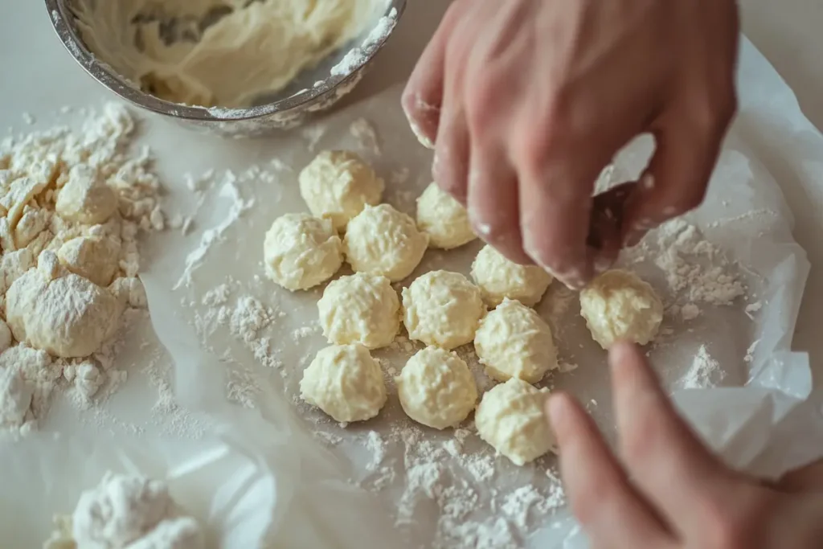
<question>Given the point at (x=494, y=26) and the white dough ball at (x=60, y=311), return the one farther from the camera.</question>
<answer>The white dough ball at (x=60, y=311) is more distant.</answer>
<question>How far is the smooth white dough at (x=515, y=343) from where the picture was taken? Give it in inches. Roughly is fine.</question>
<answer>16 in.</answer>
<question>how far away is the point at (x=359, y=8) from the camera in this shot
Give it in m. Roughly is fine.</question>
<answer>Close to 0.47 m.</answer>
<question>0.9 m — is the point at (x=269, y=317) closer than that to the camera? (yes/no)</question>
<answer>yes</answer>
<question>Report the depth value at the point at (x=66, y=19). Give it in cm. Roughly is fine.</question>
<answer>The depth is 44 cm.</answer>
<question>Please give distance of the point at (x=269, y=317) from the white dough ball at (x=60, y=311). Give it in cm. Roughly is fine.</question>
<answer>Approximately 8 cm.</answer>
